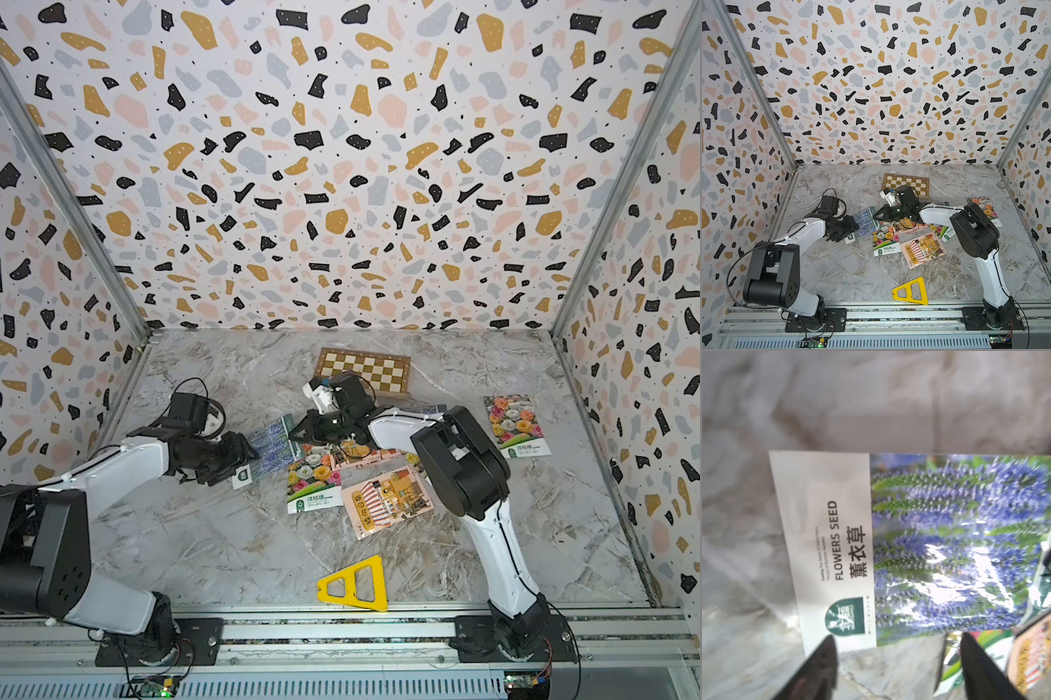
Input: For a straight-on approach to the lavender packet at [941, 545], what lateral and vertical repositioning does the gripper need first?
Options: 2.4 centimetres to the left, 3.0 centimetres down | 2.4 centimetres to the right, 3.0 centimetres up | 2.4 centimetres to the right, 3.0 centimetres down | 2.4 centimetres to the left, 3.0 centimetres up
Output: 2.4 centimetres to the right, 3.0 centimetres up
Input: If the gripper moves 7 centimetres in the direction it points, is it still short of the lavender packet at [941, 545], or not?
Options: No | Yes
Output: No
